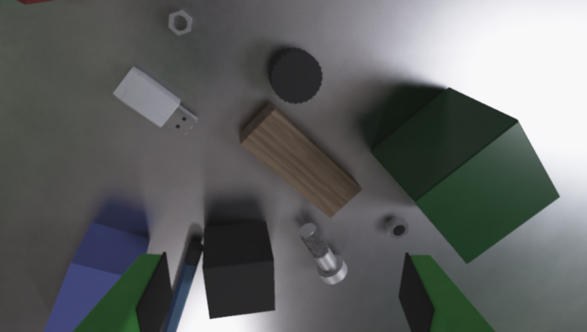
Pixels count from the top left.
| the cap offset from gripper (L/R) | 0.4 centimeters to the right |
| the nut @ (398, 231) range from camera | 25.6 centimeters |
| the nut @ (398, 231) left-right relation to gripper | right |
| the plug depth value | 18.4 centimeters |
